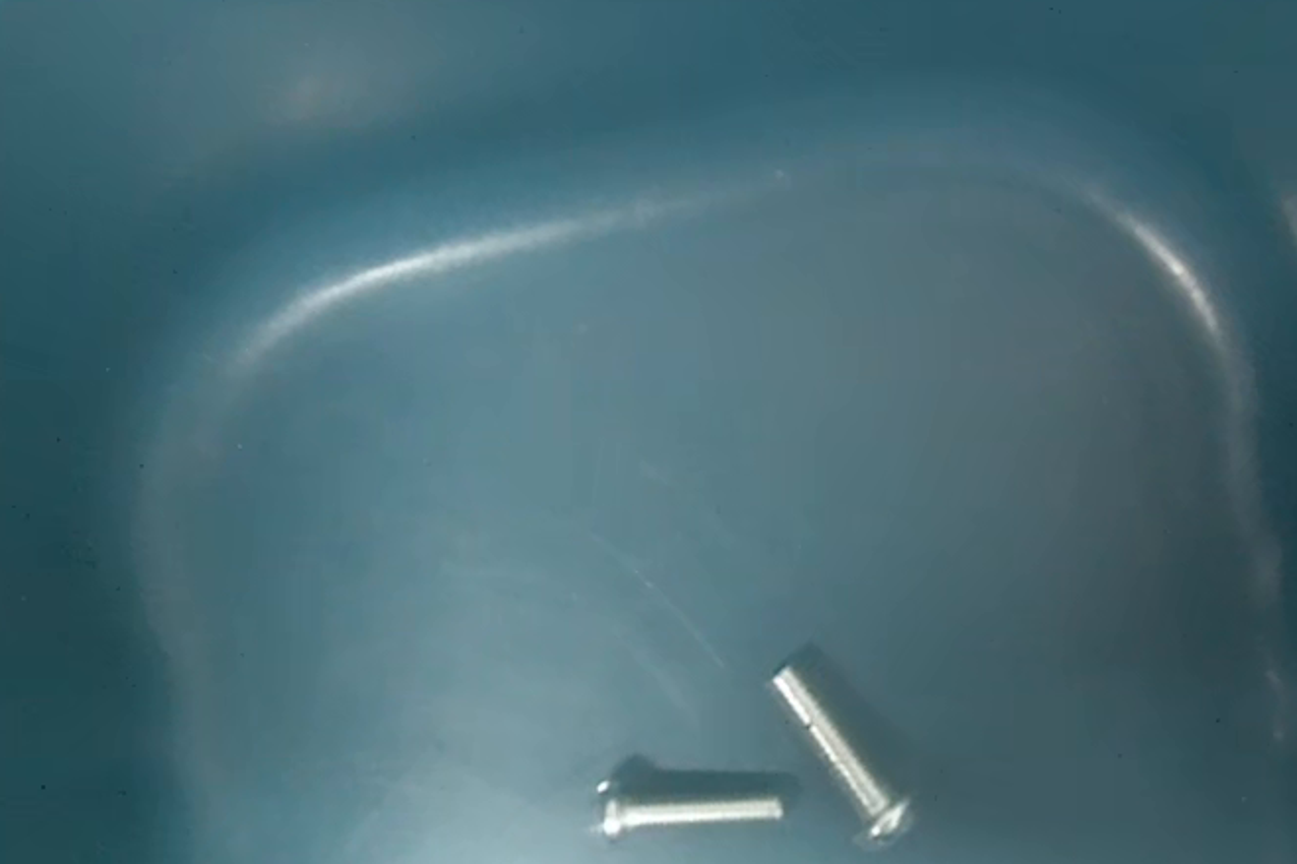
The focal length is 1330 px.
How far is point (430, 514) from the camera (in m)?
0.17
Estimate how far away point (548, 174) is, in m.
0.16
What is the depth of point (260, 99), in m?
0.13
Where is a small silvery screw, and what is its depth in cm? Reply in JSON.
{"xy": [872, 792], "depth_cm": 16.5}
